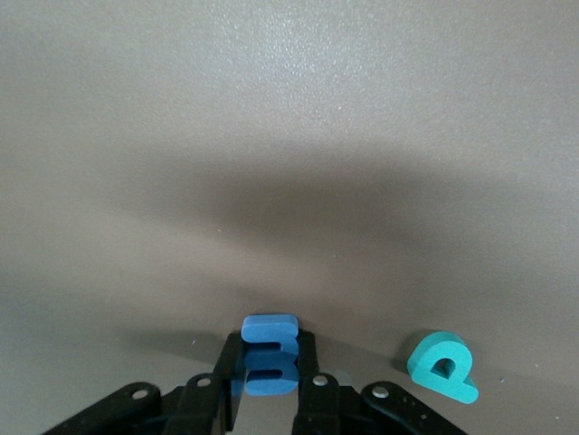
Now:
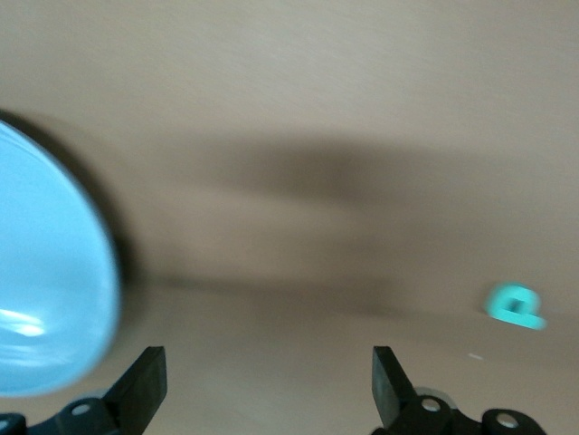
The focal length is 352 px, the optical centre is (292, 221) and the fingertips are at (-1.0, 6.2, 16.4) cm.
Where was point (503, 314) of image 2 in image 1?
[428, 378]
